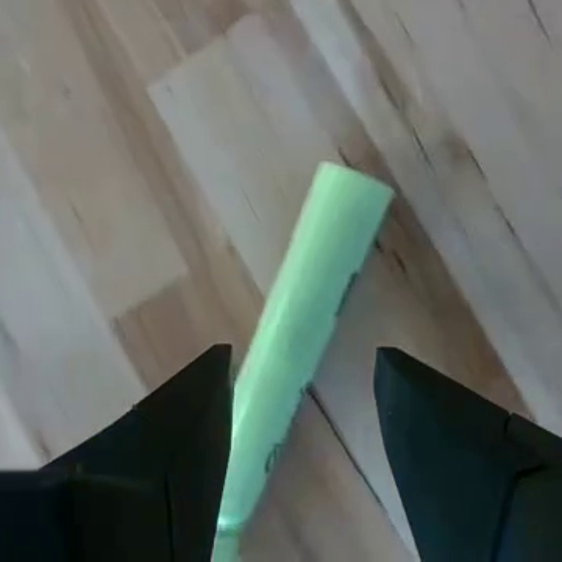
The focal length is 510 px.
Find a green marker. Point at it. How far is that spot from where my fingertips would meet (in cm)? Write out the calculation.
Where the fingertips would meet: at (314, 374), depth: about 11.0 cm
Green marker: at (348, 197), depth: about 11.1 cm
Ahead = object depth - fingertip depth = 11.1 - 11.0 = 0.1 cm
Right of the fingertips: about 0.8 cm
Down from the fingertips: about -3.8 cm
Straight-line distance = sqrt(ahead^2 + right^2 + down^2) = sqrt(0.1^2 + 0.8^2 + (-3.8)^2) = 3.9 cm
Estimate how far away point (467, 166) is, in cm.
12.0
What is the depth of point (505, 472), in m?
0.061
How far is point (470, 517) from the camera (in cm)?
6.9
